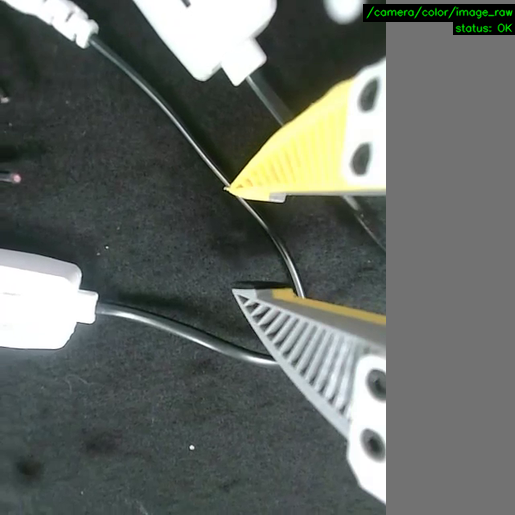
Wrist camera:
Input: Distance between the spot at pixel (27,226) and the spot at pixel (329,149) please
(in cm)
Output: I'd say 10.6 cm.
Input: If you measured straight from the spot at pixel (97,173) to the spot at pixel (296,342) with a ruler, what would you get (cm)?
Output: They're about 8.6 cm apart.
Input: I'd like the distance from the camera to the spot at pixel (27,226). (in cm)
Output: Roughly 13.5 cm from the viewpoint.
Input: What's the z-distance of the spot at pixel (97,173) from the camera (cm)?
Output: Somewhere near 12.9 cm.
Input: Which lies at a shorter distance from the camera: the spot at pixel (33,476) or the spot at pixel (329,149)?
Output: Closer: the spot at pixel (329,149)
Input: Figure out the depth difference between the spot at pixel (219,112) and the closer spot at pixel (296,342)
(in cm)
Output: 2.6 cm more distance.
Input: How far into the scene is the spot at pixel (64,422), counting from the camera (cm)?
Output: It's about 16.2 cm away.
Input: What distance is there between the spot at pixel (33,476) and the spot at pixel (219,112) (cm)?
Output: It's about 17.8 cm.
